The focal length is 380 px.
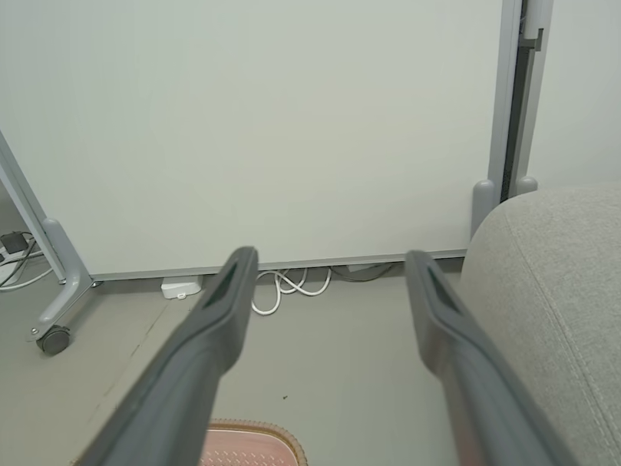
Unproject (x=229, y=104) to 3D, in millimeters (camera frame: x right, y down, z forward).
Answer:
(-147, -233, 691)

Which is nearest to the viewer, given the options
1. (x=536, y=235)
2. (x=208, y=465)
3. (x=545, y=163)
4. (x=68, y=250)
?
(x=536, y=235)

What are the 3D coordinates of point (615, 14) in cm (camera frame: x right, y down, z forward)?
(47.1, -33.9, 53.6)

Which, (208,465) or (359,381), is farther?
(359,381)

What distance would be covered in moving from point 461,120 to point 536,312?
45.2 centimetres

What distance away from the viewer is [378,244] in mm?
815

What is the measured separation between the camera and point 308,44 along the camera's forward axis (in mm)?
623

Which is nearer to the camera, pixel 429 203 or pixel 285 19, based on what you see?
pixel 285 19

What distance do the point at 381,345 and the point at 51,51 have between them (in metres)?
0.803

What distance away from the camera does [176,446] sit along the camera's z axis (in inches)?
2.45

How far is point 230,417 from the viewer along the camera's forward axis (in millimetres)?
631

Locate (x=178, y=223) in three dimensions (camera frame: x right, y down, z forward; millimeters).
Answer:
(-290, -22, 841)

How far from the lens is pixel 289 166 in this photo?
74.2 cm

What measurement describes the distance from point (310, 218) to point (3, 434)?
694mm

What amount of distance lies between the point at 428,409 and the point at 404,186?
1.336 ft

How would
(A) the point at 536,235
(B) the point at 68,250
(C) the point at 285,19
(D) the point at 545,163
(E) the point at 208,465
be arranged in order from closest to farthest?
(A) the point at 536,235
(E) the point at 208,465
(C) the point at 285,19
(D) the point at 545,163
(B) the point at 68,250

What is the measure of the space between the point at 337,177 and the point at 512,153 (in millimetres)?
339

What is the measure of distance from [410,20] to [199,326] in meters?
0.646

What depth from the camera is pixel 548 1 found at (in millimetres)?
545

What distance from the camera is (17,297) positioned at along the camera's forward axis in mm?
1066

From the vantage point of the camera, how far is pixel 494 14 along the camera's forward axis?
0.566 m

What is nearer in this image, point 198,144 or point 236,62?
point 236,62

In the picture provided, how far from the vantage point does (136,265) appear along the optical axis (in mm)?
920
